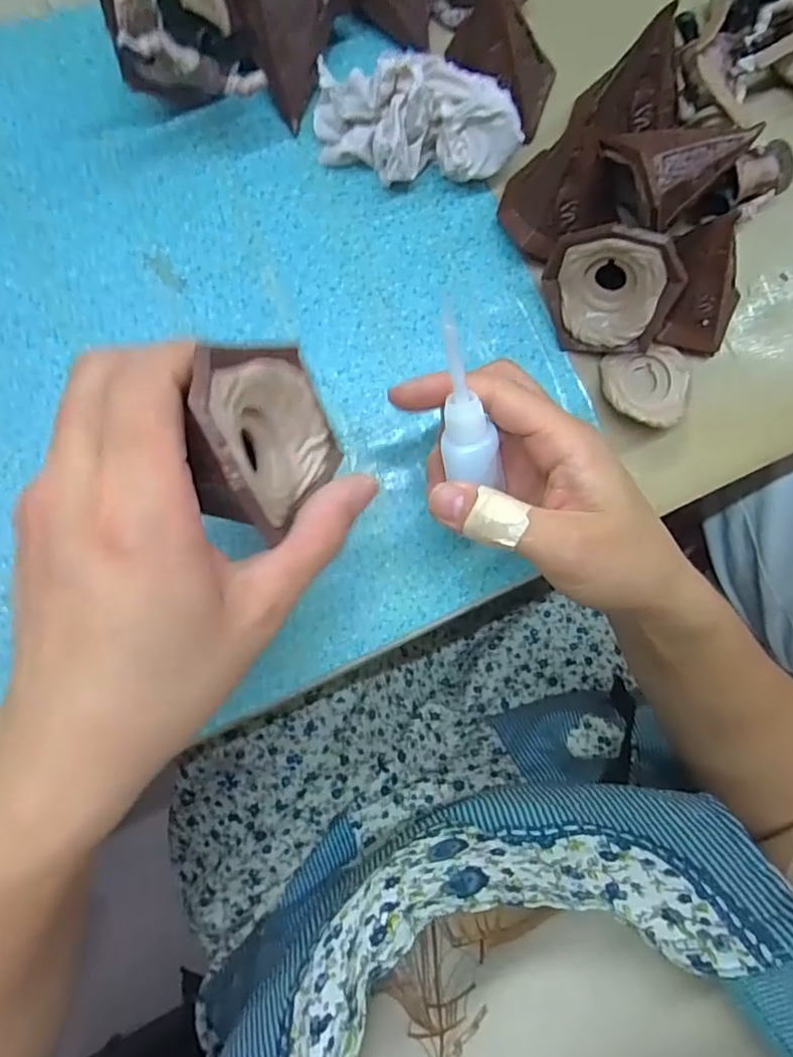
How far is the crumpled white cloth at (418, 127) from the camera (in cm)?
30.1
